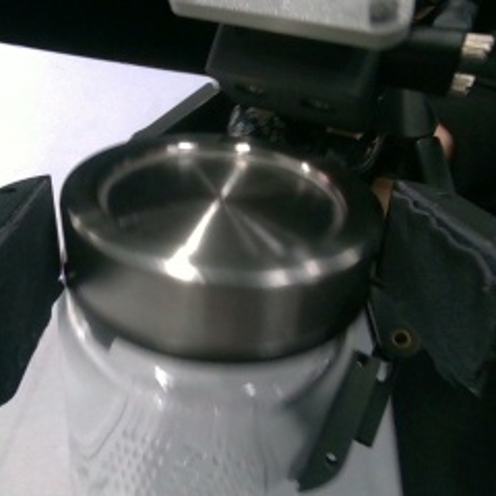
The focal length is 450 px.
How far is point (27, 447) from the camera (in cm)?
22.8
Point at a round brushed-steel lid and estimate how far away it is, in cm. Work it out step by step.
Pixel: (220, 238)
Endpoints: (67, 246), (375, 246)
Size in pixels = 375 − 67 = 308 px
Actual size ≈ 6.1 cm
Depth = focal length × actual size / size in pixels = 450 × 6.1 / 308 = 8.9 cm
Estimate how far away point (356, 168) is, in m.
0.141
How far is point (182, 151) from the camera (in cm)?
11.2
